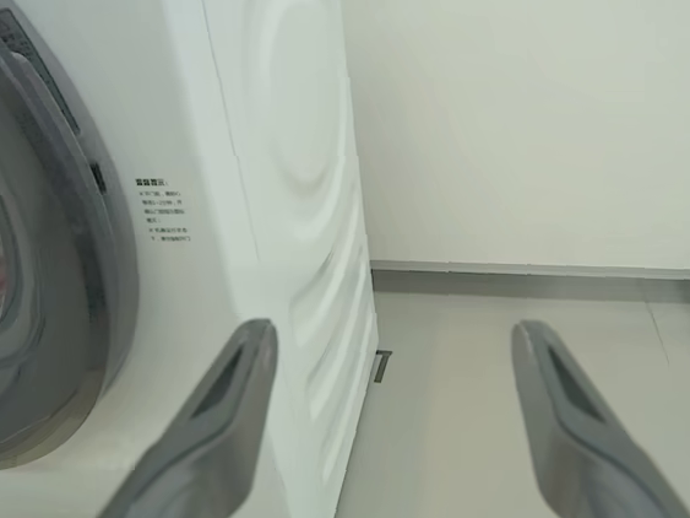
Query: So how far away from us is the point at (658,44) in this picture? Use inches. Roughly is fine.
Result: 31
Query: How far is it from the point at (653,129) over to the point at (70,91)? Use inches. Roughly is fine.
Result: 30
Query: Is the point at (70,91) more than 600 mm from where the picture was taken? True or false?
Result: false
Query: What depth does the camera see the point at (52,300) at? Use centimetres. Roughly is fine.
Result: 40
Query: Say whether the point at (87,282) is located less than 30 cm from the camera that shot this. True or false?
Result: false
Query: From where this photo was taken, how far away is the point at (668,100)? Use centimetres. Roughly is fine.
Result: 81
